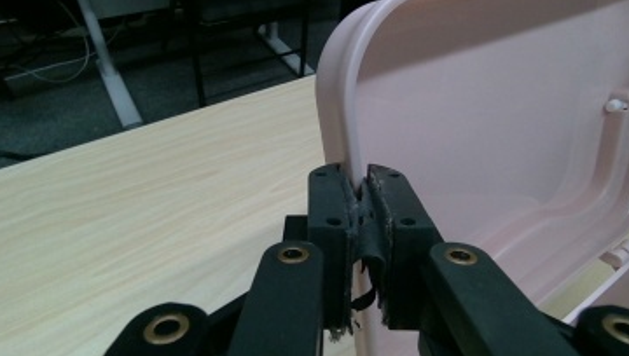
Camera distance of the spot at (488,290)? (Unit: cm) Around 6.1 centimeters.
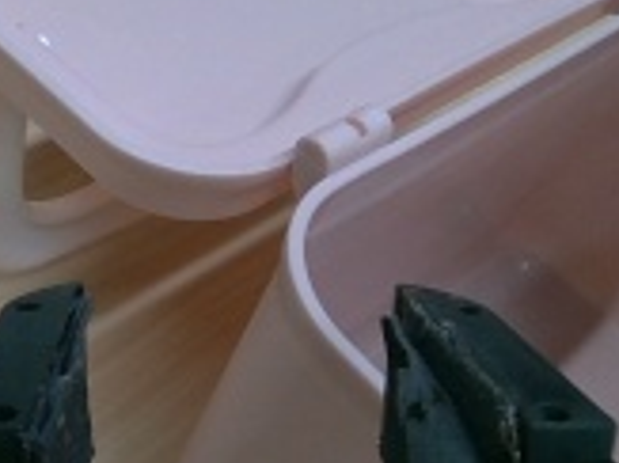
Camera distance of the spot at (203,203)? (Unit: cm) Around 16.4 centimeters.
